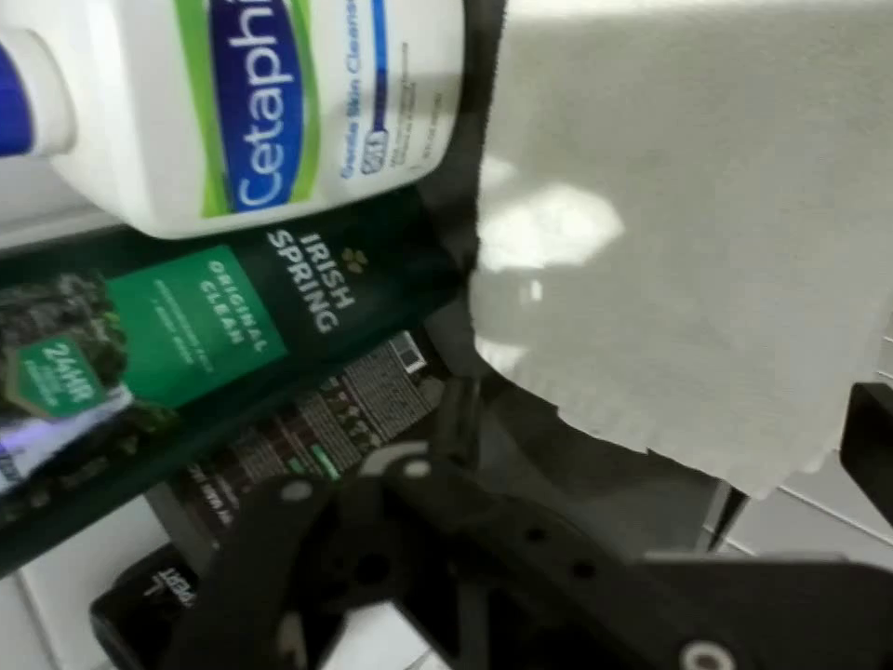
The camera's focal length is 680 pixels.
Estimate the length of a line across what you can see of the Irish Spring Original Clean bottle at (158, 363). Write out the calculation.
Real size ≈ 7.9 cm
Edges: (83, 236), (209, 449)
Size in pixels = √((209 - 83)² + (449 - 236)²) = 247 px
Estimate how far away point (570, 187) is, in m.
0.26
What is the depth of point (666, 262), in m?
0.25
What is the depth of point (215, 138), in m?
0.20
